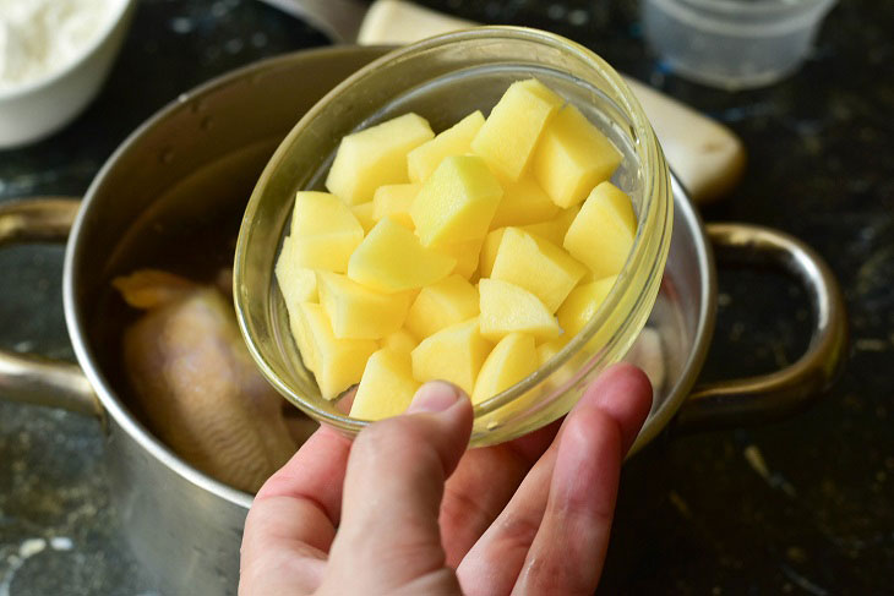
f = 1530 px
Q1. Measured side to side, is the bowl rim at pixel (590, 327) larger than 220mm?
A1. no

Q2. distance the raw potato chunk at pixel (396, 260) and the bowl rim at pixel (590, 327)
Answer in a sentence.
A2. The direct distance between the raw potato chunk at pixel (396, 260) and the bowl rim at pixel (590, 327) works out to 54mm.

